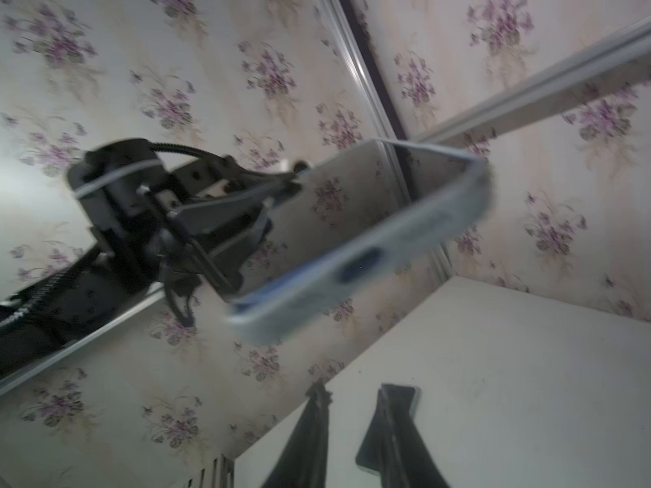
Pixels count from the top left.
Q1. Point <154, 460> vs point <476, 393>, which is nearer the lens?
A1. point <476, 393>

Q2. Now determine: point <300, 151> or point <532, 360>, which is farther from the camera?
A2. point <300, 151>

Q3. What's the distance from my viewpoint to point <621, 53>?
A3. 277 millimetres

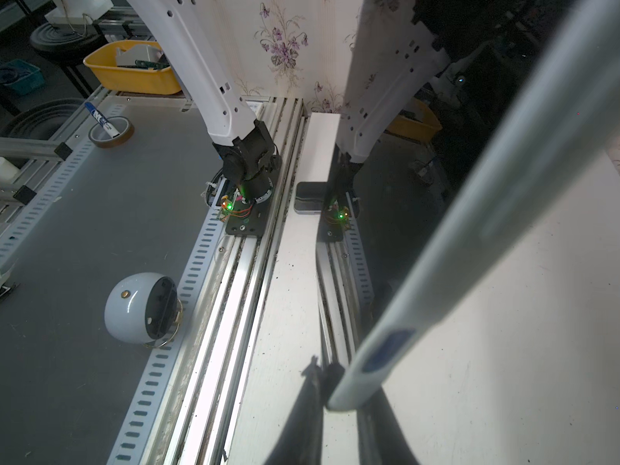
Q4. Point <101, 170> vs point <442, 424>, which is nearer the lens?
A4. point <442, 424>

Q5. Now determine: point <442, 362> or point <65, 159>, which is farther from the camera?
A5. point <65, 159>

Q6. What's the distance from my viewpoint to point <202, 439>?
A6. 358 millimetres

